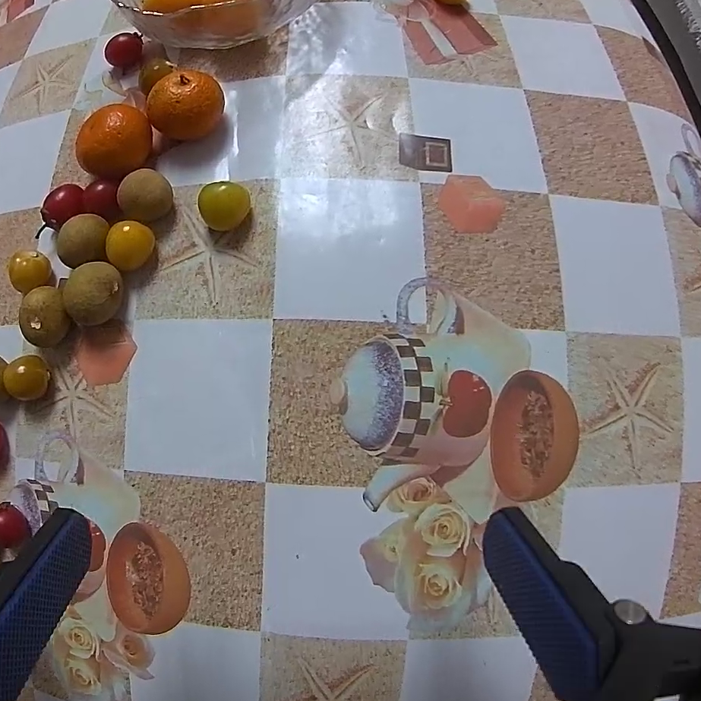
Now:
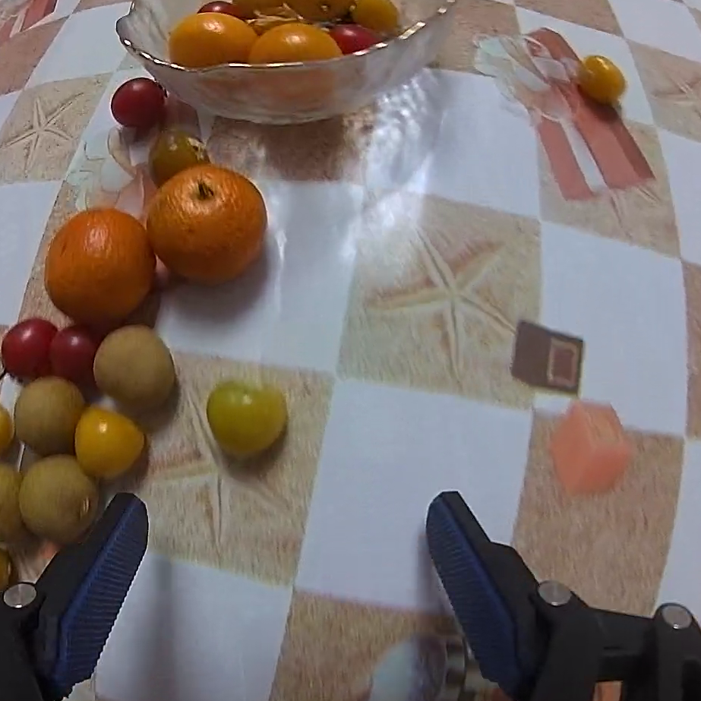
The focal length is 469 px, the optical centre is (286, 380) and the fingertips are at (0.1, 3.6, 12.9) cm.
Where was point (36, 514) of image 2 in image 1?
[79, 296]
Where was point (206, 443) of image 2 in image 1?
[198, 235]
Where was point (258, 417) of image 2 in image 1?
[233, 196]
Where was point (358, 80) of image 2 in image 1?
[272, 9]
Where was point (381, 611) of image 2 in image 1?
[340, 325]
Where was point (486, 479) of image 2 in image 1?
[395, 227]
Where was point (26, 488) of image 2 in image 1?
[70, 283]
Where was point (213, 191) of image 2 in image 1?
[189, 79]
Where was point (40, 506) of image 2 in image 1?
[83, 288]
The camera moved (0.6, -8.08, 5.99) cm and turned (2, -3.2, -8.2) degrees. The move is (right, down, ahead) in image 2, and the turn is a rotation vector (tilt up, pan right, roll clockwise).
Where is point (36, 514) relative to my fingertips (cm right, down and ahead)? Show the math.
Same point in image 1: (79, 296)
Lens distortion: too large to triangulate
Depth: about 12.7 cm
Right of the camera: about -7.8 cm
Down from the camera: about 4.2 cm
From the fingertips = (right, down, depth) - fingertips = (-7.8, 4.2, 12.7) - (0.1, 3.6, 12.9) = (-7.9, 0.6, -0.2) cm
Between the fingers? no
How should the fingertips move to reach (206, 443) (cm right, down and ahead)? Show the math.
Same point in image 1: (198, 235)
Lens distortion: small
With the camera's turn undone = (198, 235) rotated by (-2, 3.2, 8.2) degrees = (245, 245)
Parallax in y = 245 - 443 = -198 px
Pixels from centre = 245 - 380 = -135 px
Depth = (focal length * move down - pixels from centre * move ahead) / parallax = (469 * (-8.08) - (-135) * 5.99) / (-198) = (-3789.52 - (-808.65)) / (-198) = -2980.87 / (-198) = 15.1 cm
Right of the camera = (x - centre x) * depth / focal length = (206 - 286) * 15.1 / 469 = -2.6 cm
Down from the camera = (y - centre y) * depth / focal length = (443 - 380) * 15.1 / 469 = 2.0 cm
From the fingertips = (right, down, depth) - fingertips = (-2.6, 2.0, 15.1) - (0.1, 3.6, 12.9) = (-2.7, -1.6, 2.2) cm
Between the fingers? no
